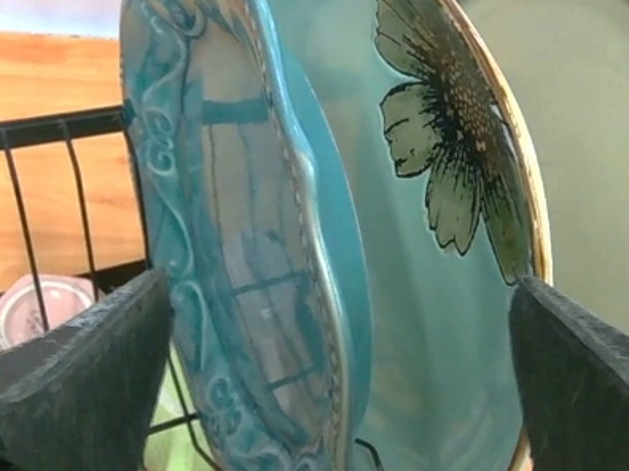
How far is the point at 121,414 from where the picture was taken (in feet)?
0.384

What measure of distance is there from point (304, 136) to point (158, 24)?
4.06 inches

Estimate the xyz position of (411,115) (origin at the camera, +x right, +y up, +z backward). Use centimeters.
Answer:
(3.0, 3.7, -20.9)

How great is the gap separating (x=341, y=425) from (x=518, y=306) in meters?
0.050

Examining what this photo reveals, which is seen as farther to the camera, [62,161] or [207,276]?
[62,161]

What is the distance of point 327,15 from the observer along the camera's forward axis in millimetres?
224

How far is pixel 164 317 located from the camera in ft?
0.478

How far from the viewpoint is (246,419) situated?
0.840 ft

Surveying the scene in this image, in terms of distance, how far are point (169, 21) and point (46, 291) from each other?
0.202 meters

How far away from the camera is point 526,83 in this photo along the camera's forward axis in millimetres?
244

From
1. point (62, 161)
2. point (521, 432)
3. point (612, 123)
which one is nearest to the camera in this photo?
point (521, 432)

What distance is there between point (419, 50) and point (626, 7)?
0.069 m

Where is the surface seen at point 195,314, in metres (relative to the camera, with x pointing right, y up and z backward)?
(-0.046, -0.030, -0.270)

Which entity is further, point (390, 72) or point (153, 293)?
point (390, 72)

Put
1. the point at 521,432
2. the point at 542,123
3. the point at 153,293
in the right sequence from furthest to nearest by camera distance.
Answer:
the point at 542,123
the point at 521,432
the point at 153,293

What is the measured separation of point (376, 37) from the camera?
8.39 inches

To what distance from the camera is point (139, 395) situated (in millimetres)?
126

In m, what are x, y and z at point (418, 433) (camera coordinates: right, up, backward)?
(0.034, -0.064, -0.225)

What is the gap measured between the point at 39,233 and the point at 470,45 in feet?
1.450

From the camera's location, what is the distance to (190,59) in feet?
0.728

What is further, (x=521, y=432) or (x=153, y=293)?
(x=521, y=432)

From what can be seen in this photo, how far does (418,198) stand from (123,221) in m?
0.377

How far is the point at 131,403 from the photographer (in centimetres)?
12.2
